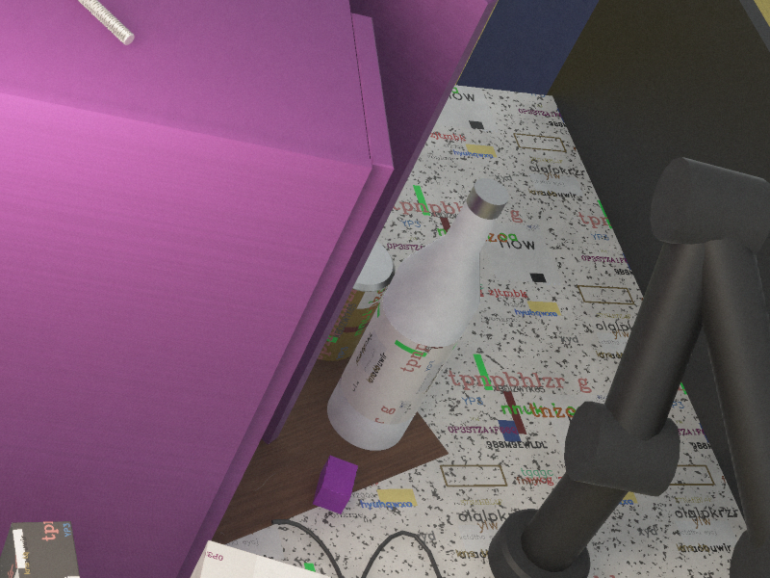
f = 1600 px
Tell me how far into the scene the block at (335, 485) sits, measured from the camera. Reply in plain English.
From where the picture was taken, the block at (335, 485) is about 1.39 m away.

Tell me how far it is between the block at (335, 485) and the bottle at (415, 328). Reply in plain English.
Taking depth into account, the block at (335, 485) and the bottle at (415, 328) are 0.16 m apart.

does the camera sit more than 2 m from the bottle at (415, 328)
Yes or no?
no

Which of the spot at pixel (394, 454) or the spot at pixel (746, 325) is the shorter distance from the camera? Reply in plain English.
Comparing the spot at pixel (394, 454) with the spot at pixel (746, 325), the nearer to the camera is the spot at pixel (746, 325).

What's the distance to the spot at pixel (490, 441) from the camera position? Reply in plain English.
The camera's distance to the spot at pixel (490, 441) comes out to 1.52 m.

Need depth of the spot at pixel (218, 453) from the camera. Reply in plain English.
The z-distance from the camera to the spot at pixel (218, 453) is 1.11 m.

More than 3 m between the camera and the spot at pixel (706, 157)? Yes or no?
no

